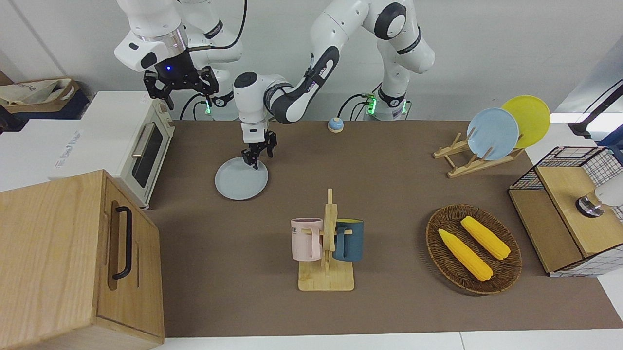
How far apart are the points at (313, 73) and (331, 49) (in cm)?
8.1
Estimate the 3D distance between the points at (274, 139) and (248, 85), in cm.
28.2
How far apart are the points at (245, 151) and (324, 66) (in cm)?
38.5
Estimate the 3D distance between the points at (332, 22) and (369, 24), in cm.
14.5
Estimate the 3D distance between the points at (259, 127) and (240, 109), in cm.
8.0
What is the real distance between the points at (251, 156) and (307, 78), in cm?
36.6
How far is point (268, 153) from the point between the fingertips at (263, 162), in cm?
3.7
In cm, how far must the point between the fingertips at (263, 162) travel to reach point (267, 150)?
4.7
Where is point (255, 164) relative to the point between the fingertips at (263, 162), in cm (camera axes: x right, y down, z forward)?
-2.0, 0.9, -4.7
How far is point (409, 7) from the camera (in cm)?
93.4
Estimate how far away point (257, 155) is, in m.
1.032
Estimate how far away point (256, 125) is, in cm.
91.7
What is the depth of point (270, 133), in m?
1.059
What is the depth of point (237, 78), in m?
0.848
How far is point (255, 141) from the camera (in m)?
0.908
